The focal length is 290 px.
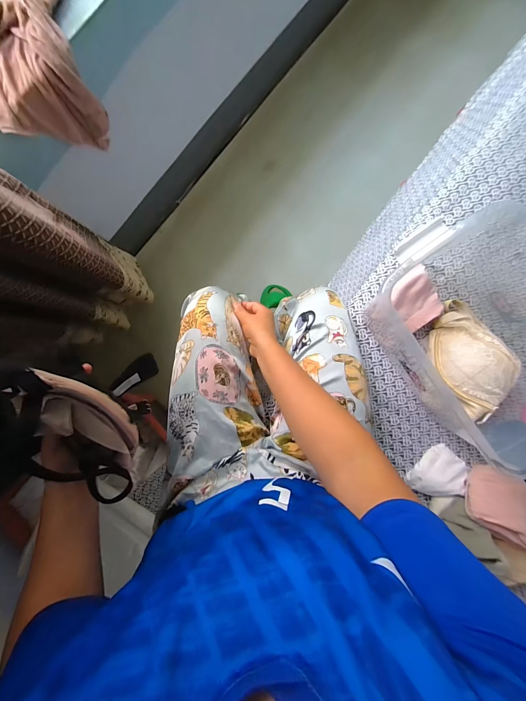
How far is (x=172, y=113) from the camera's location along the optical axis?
75.6 cm

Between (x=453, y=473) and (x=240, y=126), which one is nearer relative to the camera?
(x=453, y=473)

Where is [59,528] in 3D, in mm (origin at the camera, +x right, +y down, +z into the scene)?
(-240, 209, 336)

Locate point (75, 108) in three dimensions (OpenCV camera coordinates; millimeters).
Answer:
(-355, -457, 540)

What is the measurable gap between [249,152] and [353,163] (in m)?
0.37

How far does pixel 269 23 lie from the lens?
81.5 cm

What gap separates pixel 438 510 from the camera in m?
0.55

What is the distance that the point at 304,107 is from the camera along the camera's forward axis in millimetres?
1043

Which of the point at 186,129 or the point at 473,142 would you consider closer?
the point at 473,142

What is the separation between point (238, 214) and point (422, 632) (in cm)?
112.9

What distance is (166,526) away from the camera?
1.246ft

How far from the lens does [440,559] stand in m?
0.23

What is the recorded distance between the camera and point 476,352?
1.562 ft

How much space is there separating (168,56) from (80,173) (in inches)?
13.20

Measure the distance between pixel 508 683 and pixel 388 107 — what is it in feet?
4.50

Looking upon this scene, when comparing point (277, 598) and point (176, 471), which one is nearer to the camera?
point (277, 598)

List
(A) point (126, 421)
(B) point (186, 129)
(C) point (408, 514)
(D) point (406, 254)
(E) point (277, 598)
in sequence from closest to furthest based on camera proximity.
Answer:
(E) point (277, 598) < (C) point (408, 514) < (A) point (126, 421) < (D) point (406, 254) < (B) point (186, 129)

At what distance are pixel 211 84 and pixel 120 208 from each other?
0.42 meters

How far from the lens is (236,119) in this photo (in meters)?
0.96

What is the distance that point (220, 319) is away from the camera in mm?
480

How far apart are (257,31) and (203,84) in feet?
0.74

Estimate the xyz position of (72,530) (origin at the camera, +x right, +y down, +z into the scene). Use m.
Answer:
(-0.229, 0.217, 0.344)

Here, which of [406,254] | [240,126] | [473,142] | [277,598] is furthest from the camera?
[240,126]
